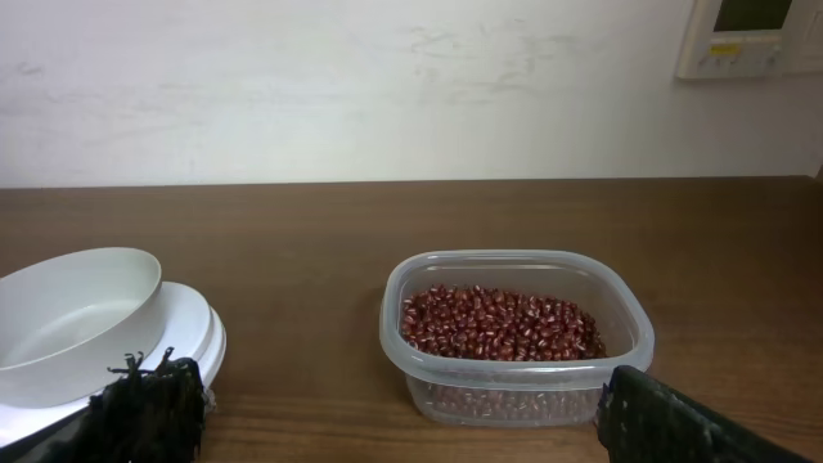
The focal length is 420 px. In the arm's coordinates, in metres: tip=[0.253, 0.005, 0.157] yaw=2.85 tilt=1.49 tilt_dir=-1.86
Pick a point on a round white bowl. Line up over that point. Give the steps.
Round white bowl: at (81, 317)
Going straight down, the gripper lands: below the picture
Error right in the picture ≈ -0.250 m
Error up in the picture ≈ 0.170 m
Picture right, in the arm's axes = (cos(yaw), sin(yaw)) = (cos(2.85), sin(2.85)) = (-0.958, 0.287)
Picture up, in the arm's axes = (-sin(yaw), cos(yaw)) = (-0.287, -0.958)
Move = error right * picture right + error up * picture up = -0.250 * (-0.958, 0.287) + 0.170 * (-0.287, -0.958) = (0.191, -0.235) m
New position = tip + move = (0.253, 0.005) + (0.191, -0.235) = (0.444, -0.230) m
Distance to move = sqrt(0.191^2 + (-0.235)^2) = 0.303 m
Already lined up (within 0.02 m)? 0.303 >= 0.02, so no
